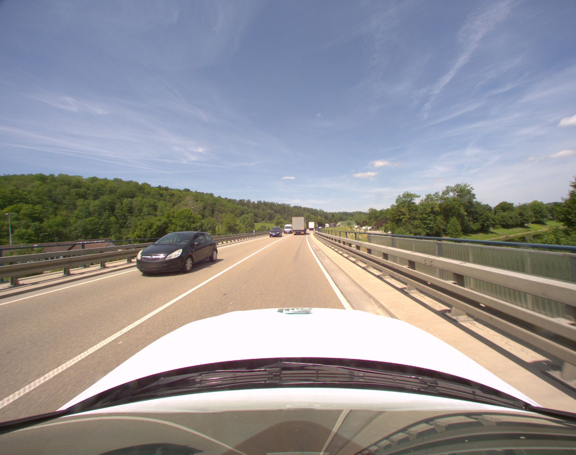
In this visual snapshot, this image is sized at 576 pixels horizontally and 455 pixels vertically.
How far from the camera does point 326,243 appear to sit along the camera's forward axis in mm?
18094

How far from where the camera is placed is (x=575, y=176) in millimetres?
16973

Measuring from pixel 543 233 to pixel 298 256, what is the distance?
25372 mm

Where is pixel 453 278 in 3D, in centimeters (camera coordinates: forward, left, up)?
(324, -243, -77)

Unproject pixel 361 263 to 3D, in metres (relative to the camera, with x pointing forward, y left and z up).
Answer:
(7.89, -2.53, -1.34)

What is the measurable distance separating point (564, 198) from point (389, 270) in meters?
24.5

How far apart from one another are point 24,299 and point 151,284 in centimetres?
233

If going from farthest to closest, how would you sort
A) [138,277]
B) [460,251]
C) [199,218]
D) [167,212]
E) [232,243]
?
1. [167,212]
2. [199,218]
3. [232,243]
4. [138,277]
5. [460,251]

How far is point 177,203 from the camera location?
232ft

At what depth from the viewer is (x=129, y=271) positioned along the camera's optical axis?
7.78m

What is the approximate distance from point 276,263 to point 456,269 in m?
6.74

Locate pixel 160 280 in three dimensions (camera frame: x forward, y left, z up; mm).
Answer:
(6278, 3834, -1563)

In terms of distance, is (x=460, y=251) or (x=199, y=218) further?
(x=199, y=218)

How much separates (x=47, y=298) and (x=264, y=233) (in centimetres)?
3826

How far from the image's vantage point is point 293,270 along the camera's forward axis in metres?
7.44

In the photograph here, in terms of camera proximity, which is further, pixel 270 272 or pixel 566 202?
pixel 566 202

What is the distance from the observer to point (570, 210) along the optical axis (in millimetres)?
16395

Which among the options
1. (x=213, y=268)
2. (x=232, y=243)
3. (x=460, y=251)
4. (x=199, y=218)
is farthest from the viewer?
(x=199, y=218)

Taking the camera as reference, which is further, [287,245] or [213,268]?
[287,245]

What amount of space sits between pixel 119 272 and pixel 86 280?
1217 mm

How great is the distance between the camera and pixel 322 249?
555 inches

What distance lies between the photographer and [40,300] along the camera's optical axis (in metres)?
4.70

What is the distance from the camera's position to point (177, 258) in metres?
7.94
